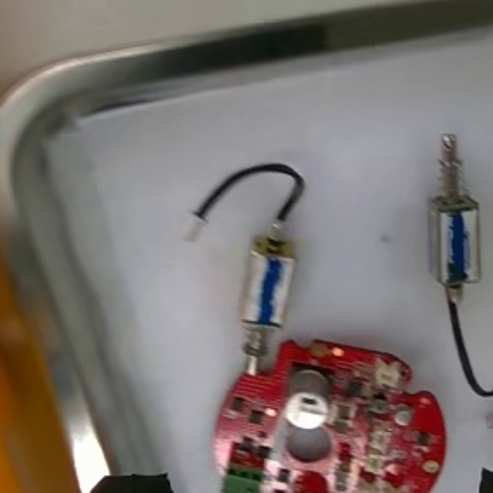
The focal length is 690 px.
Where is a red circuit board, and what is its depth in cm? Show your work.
Position in the image: (382, 450)
Opposite edges: (218, 424), (445, 453)
Apparent size = √((445 − 218)² + (453 − 424)²) = 229 px
Real size ≈ 9.0 cm
Depth = focal length × real size / apparent size = 690 × 9.0 / 229 = 27.1 cm
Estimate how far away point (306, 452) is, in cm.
27.0
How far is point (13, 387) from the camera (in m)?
0.25
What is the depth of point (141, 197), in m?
0.23
